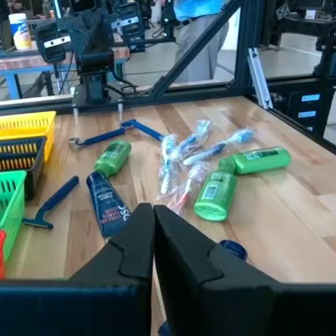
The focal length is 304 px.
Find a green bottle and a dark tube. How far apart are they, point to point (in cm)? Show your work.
Green bottle: pixel (215, 192), depth ~ 35.9 cm
Dark tube: pixel (104, 200), depth ~ 38.0 cm
Gap in the image plane ~ 13.2 cm
Depth gap = 38.0 - 35.9 = 2.1 cm
Straight-line distance = sqrt(gap in the image plane**2 + depth gap**2) = sqrt(13.2**2 + 2.1**2) = 13.4 cm
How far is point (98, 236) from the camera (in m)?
0.35
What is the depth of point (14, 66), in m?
1.64
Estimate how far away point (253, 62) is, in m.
0.69
